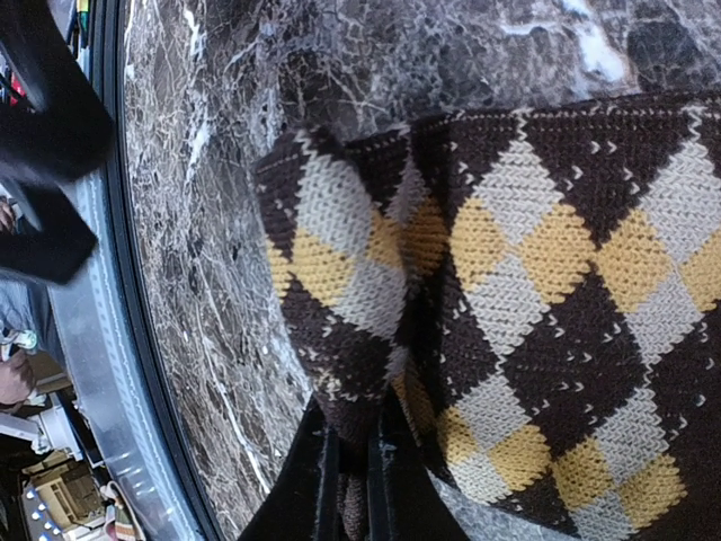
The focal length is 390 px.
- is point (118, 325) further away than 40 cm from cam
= no
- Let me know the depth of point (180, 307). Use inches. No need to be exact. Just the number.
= 7
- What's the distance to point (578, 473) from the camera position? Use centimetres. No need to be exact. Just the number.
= 6
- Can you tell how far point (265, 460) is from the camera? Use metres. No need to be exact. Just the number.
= 0.15
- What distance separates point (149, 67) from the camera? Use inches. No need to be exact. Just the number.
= 6
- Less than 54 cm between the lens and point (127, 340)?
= yes
